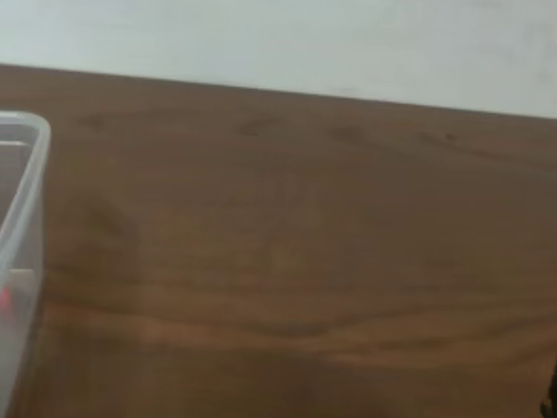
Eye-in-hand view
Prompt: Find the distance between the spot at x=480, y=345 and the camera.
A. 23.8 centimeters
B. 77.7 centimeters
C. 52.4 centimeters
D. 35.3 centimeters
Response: D.

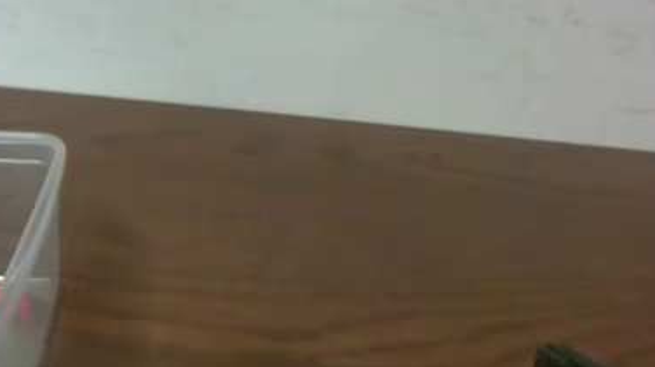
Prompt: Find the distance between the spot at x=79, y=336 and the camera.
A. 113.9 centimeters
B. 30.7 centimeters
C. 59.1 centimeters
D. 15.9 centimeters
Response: B.

